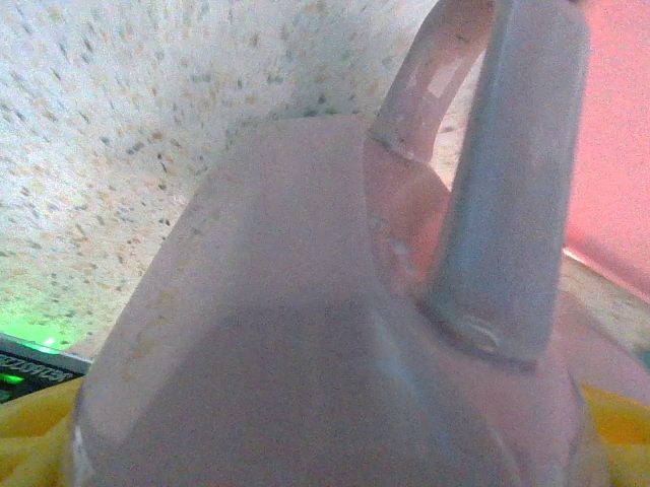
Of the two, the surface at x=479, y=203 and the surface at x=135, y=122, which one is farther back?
The surface at x=135, y=122.
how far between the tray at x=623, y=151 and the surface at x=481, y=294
101 millimeters.
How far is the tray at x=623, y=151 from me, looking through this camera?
135 millimeters.
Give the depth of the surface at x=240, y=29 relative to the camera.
122 millimeters.
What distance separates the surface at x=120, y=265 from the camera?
158 millimeters.
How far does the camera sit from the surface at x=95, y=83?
129 millimeters.
